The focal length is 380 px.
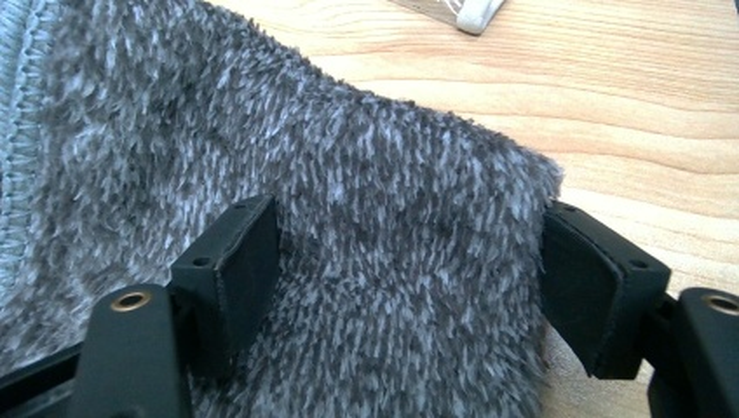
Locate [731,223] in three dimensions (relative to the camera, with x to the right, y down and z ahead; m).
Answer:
(0.107, 0.004, 0.112)

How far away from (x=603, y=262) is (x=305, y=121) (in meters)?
0.07

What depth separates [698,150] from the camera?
124 mm

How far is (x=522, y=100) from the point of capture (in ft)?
0.45

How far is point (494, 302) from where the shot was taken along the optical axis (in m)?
0.08

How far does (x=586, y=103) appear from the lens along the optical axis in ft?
0.44

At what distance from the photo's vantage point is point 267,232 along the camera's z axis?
83mm

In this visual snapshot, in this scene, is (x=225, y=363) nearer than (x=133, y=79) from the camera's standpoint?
Yes

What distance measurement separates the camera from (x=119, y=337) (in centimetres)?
5.5

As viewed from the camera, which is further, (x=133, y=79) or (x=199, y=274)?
(x=133, y=79)

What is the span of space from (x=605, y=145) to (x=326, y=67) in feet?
0.34

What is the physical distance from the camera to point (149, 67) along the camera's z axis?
9.9cm

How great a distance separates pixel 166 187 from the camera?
90 mm

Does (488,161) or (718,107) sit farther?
(718,107)

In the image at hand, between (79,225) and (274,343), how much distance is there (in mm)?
51

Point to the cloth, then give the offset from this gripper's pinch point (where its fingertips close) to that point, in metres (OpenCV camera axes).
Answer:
[349,157], offset (-0.013, -0.018, -0.025)

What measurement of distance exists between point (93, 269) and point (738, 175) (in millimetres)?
183

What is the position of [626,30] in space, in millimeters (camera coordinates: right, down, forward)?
(106, -73, 154)
